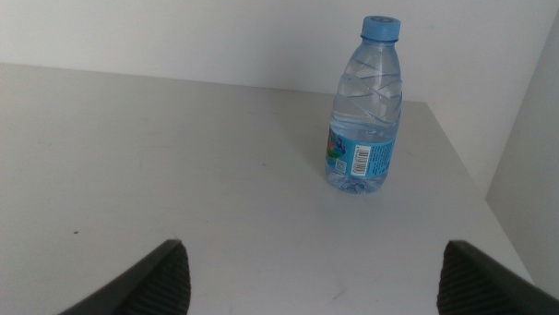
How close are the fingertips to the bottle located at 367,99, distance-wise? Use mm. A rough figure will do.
About 275 mm
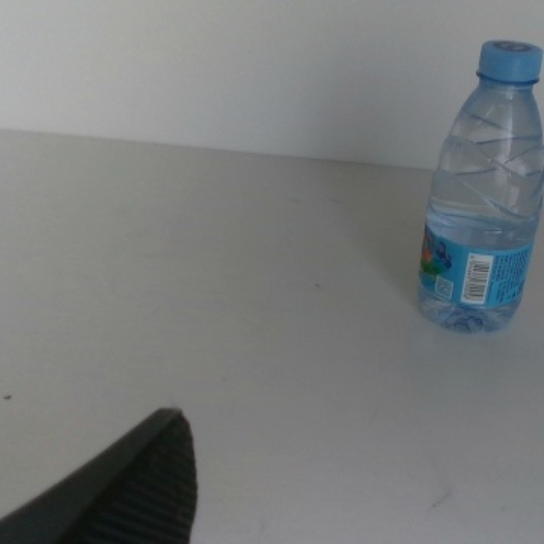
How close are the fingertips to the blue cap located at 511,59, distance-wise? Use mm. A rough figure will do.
About 274 mm
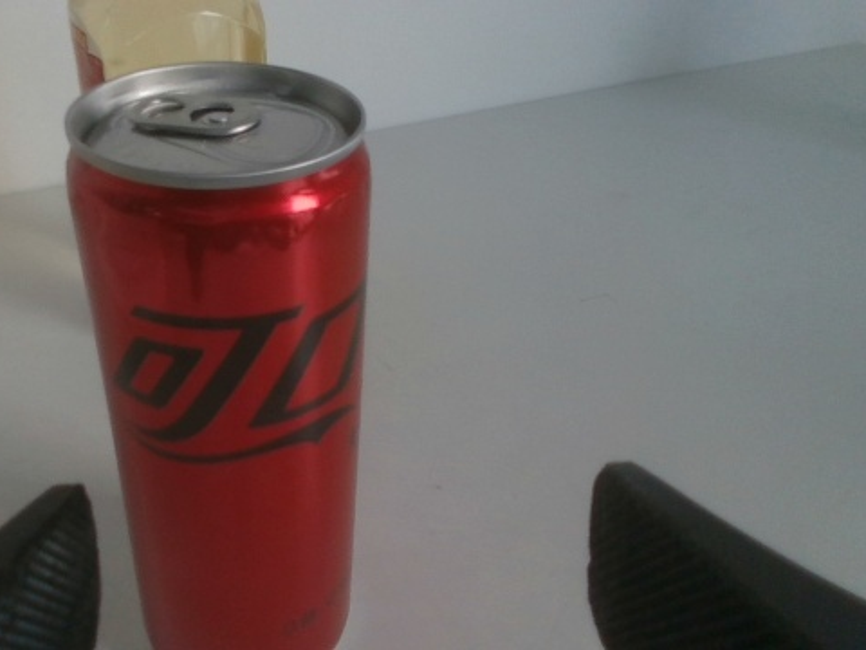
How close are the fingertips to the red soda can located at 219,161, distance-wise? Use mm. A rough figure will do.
About 62 mm
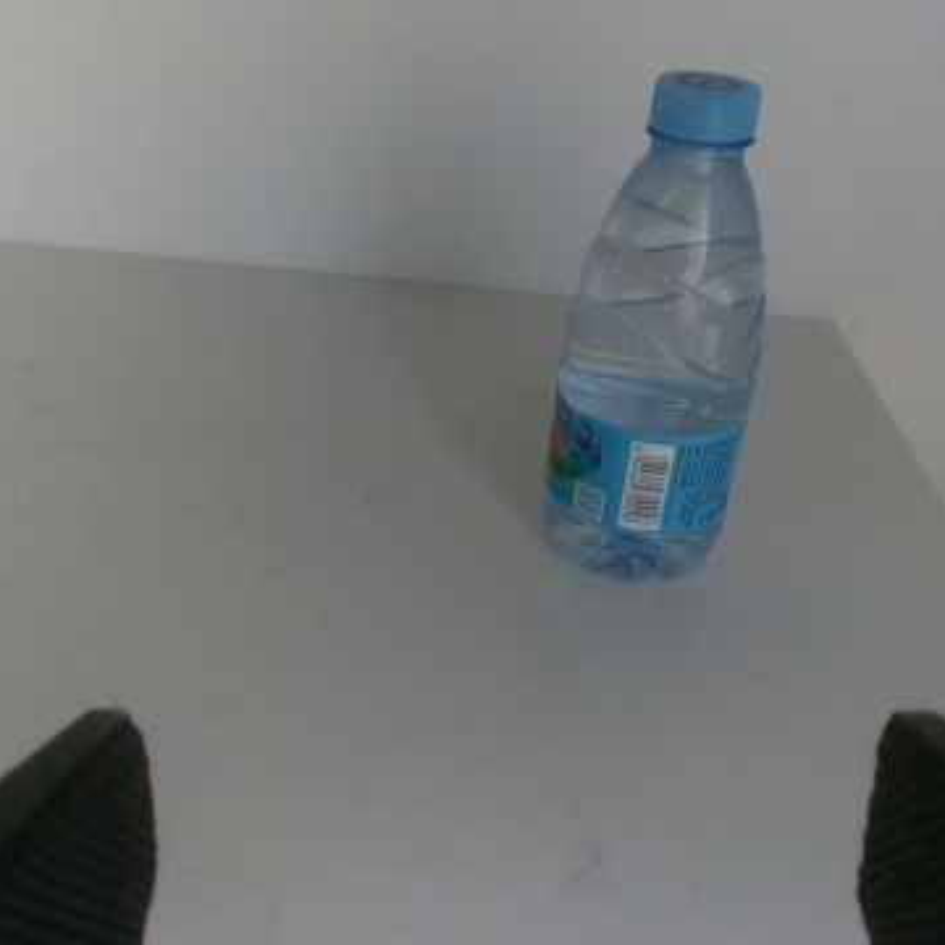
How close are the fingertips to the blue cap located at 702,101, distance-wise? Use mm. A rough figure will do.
About 274 mm
